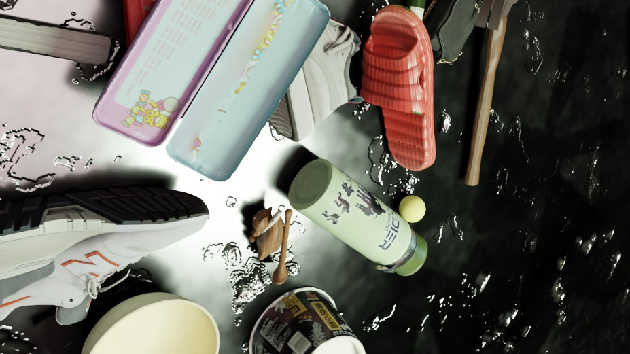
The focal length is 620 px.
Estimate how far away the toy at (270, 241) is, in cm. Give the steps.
Edge pixels: (286, 209), (280, 284)
True size across the view ~ 9.7 cm
Apparent size = sqrt((286 - 280)**2 + (284 - 209)**2) = 75 px
Depth = focal length * true size / apparent size = 620 * 9.7 / 75 = 80.2 cm
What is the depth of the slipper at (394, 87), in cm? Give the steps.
Edge pixels: (395, 4), (399, 165)
True size across the view ~ 21.3 cm
Apparent size = sqrt((399 - 395)**2 + (165 - 4)**2) = 161 px
Depth = focal length * true size / apparent size = 620 * 21.3 / 161 = 82.0 cm
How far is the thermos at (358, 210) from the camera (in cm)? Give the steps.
Edge pixels: (296, 174), (422, 265)
True size across the view ~ 21.5 cm
Apparent size = sqrt((422 - 296)**2 + (265 - 174)**2) = 155 px
Depth = focal length * true size / apparent size = 620 * 21.5 / 155 = 86.0 cm
